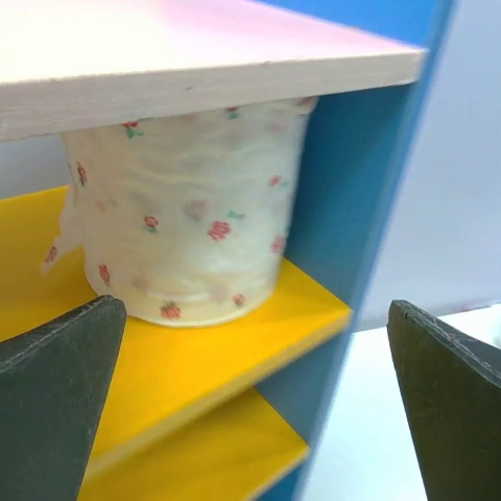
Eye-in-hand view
How far does the white flowered roll at (174, 216) sit to either side of the jaws?
=> The left/right gap between the gripper fingers and the white flowered roll at (174, 216) measures 3.3 cm left.
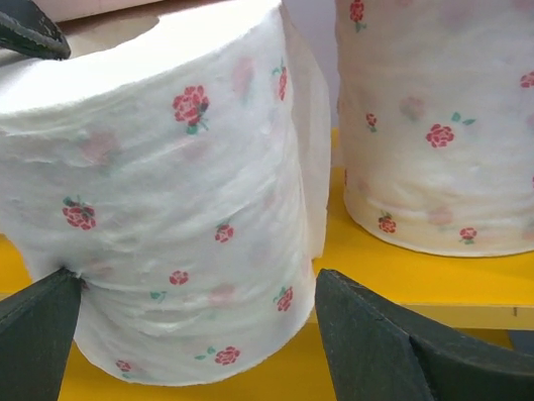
How far does the roll at (144, 147) sit to either side of the jaws?
=> The left/right gap between the gripper fingers and the roll at (144, 147) measures 1.2 cm left.
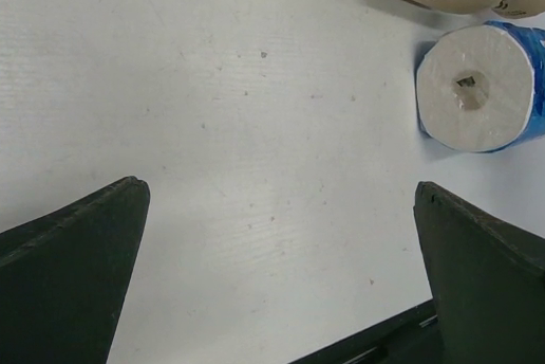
How far does the blue-and-white plastic-wrapped paper towel roll at (496, 84) sit to either side of the jaws?
=> The left/right gap between the gripper fingers and the blue-and-white plastic-wrapped paper towel roll at (496, 84) measures 16.8 cm right.
